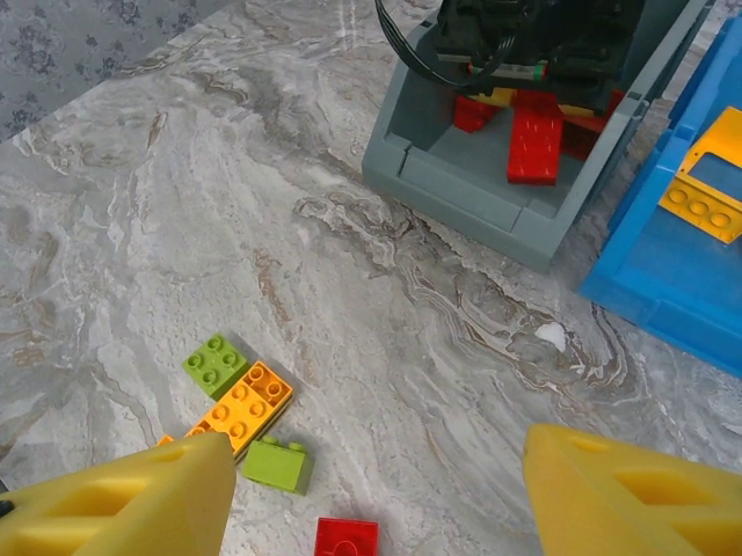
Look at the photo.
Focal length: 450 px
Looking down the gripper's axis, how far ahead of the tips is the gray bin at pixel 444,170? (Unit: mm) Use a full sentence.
Only counting the approach direction, the gray bin at pixel 444,170 is forward of the fingertip plane by 244 mm.
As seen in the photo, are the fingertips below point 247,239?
Yep.
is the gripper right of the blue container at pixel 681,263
Nope.
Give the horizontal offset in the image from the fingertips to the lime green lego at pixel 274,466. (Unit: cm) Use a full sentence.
The off-center distance of the lime green lego at pixel 274,466 from the gripper centerline is 5.4 cm to the left.
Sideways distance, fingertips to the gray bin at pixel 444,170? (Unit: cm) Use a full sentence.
The sideways correction needed to align the end effector with the gray bin at pixel 444,170 is 4.9 cm to the right.
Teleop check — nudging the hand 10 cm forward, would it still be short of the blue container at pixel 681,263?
Yep.
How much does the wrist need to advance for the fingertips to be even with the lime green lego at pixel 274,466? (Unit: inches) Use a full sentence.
The fingertips would come level with the lime green lego at pixel 274,466 after a forward move of 4.3 in.
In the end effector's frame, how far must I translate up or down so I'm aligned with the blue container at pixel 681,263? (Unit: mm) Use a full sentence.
The up/down offset of the blue container at pixel 681,263 from the tool axis, in the gripper's frame, is 58 mm down.
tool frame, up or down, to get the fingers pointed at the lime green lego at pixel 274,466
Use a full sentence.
To aim directly at the lime green lego at pixel 274,466, the end effector must shift, in its own frame, down.
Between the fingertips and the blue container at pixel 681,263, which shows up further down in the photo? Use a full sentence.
The fingertips are further down in the photo.
